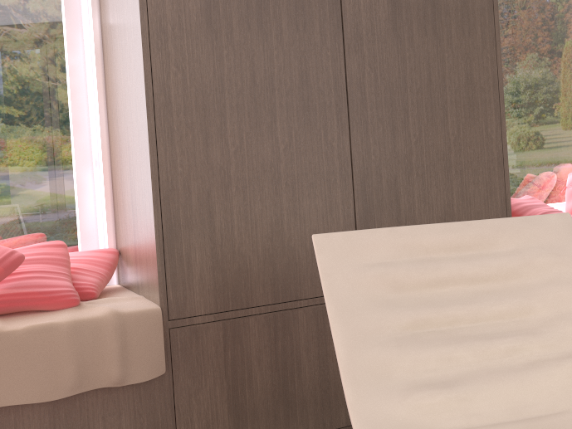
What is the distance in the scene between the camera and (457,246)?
1.81 metres

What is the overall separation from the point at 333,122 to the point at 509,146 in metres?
1.59

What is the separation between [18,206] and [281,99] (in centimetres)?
110

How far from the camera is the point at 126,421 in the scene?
226cm

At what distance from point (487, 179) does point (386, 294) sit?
1245 millimetres

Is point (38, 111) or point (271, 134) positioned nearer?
point (271, 134)

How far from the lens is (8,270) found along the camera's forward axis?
228cm

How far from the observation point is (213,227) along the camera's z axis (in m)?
2.35

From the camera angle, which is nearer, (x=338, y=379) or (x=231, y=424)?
(x=231, y=424)

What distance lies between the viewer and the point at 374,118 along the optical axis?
258cm

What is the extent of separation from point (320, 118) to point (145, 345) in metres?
0.93

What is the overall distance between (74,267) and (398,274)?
1303mm

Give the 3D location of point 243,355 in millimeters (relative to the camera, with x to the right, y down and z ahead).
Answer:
(-135, 452, 2405)

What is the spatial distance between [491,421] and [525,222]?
1.71 ft

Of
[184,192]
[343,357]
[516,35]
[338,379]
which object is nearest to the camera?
[343,357]

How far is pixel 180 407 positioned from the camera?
2.33 metres

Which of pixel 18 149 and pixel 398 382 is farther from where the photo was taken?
pixel 18 149

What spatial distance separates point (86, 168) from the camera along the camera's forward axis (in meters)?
2.87

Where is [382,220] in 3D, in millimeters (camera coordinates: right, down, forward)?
(343, 21, 2608)

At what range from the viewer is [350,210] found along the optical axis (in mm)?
2554

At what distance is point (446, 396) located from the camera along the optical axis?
159cm

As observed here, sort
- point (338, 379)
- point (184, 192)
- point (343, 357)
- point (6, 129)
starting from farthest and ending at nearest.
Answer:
point (6, 129)
point (338, 379)
point (184, 192)
point (343, 357)

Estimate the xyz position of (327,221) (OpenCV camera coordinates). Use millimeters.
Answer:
(142, 22, 2517)
